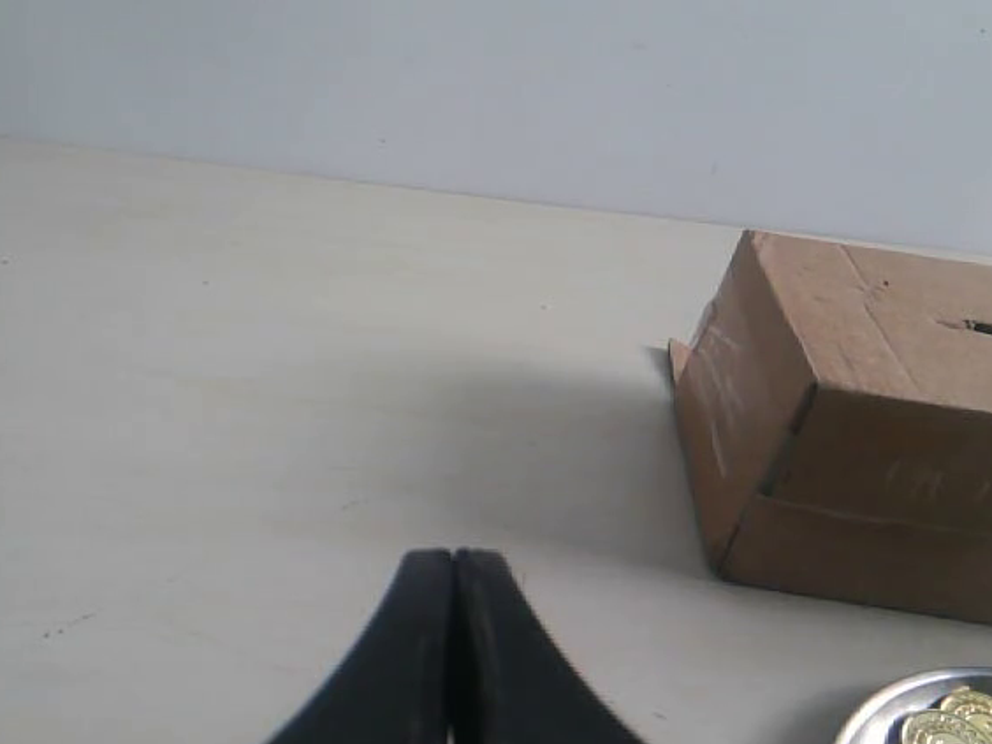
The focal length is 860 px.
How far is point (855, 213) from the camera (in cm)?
68.5
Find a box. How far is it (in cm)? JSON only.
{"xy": [853, 433], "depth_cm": 31.8}
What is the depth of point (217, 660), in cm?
30.8
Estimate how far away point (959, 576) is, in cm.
35.2
